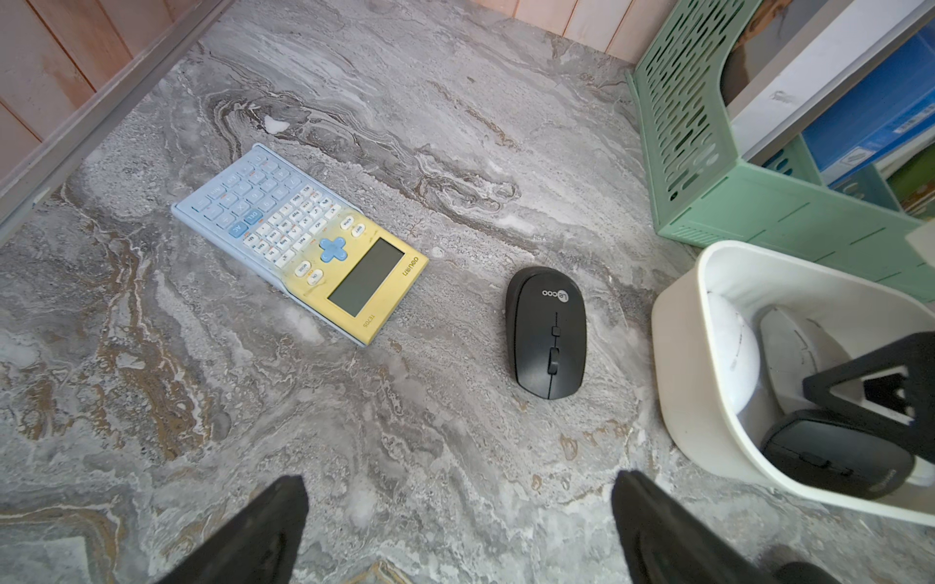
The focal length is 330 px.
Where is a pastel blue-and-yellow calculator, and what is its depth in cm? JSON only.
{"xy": [264, 211], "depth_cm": 23.3}
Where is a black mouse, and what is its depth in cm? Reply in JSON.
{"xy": [547, 323], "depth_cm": 23.0}
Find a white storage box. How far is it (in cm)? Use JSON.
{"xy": [839, 293], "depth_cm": 26.2}
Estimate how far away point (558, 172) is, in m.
0.34
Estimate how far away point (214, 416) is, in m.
0.19
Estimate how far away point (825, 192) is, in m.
0.26
